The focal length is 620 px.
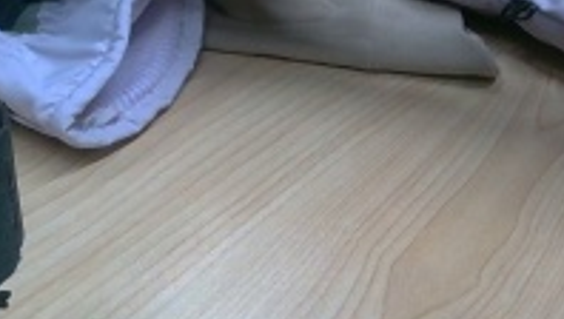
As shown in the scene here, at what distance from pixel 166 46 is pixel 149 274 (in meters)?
0.113

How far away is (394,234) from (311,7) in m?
0.186

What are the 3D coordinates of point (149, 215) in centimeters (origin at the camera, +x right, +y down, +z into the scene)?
(-4.3, 1.8, 19.9)

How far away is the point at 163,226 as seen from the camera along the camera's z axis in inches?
7.65

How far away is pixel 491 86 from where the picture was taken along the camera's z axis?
28.3 centimetres

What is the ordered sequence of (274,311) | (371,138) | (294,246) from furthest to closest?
(371,138), (294,246), (274,311)

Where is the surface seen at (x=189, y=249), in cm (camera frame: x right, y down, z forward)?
(-2.8, 2.7, 18.7)

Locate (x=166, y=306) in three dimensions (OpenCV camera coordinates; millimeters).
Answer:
(-31, 39, 169)

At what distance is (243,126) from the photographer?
24.3 cm

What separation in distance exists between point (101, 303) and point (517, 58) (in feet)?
0.768

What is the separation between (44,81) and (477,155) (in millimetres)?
160

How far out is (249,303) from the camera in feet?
0.565

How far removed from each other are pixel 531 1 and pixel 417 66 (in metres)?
0.069

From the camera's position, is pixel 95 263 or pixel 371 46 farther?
pixel 371 46

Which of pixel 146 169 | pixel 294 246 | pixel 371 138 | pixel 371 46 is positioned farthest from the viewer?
pixel 371 46

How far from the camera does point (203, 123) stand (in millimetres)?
244

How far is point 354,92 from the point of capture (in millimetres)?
271

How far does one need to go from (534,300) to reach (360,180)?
0.220 ft

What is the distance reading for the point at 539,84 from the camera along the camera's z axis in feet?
0.940

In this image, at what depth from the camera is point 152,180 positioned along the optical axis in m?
0.212

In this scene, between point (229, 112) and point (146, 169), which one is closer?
point (146, 169)

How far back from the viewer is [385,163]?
0.229 meters

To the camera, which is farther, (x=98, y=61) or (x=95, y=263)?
(x=98, y=61)
